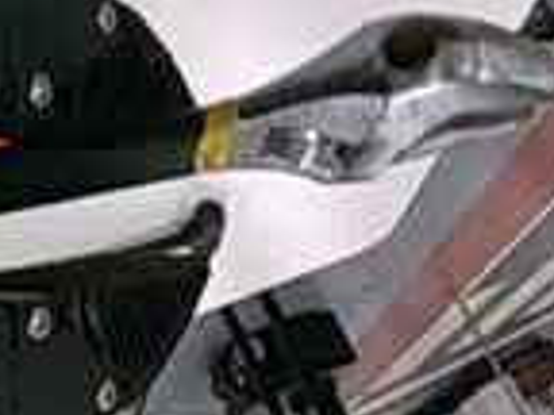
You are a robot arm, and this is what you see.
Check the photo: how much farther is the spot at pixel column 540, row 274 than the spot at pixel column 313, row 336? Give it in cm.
around 246 cm

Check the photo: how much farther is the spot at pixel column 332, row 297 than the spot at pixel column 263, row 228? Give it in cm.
around 354 cm

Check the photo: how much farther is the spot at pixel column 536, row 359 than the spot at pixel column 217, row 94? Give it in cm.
around 931 cm

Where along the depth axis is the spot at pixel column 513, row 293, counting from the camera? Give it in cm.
around 673 cm

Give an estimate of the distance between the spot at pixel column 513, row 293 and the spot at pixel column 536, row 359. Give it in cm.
around 356 cm

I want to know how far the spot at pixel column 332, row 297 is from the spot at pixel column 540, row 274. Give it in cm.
around 285 cm

